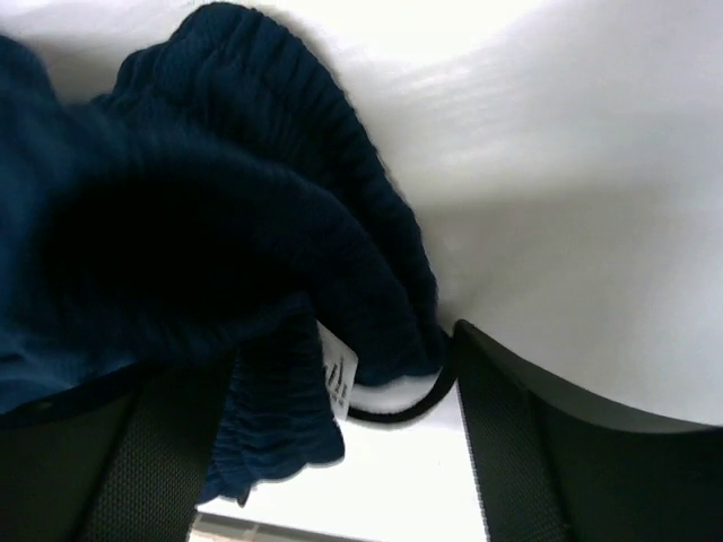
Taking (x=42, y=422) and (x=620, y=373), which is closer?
(x=42, y=422)

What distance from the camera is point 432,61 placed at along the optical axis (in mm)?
106

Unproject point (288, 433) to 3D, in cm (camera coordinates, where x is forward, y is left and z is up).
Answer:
(13.8, 2.3, -4.8)

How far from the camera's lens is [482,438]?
111 mm

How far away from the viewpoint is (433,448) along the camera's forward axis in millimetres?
196

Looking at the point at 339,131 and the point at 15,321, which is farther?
the point at 339,131

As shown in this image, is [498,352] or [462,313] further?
[462,313]

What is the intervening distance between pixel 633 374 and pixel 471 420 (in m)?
0.061

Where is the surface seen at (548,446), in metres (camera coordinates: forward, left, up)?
(0.073, -0.031, -0.028)

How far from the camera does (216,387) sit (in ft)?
0.421

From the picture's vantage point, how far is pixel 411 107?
0.113 meters

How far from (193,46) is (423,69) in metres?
0.057

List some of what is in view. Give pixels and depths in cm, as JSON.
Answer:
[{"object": "small white label", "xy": [338, 377], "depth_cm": 13.8}]

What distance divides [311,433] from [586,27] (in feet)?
0.425

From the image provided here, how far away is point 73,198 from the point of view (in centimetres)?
9.4

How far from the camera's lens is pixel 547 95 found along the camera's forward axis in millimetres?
103

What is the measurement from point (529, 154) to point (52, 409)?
0.377 feet

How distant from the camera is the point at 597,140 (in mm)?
105
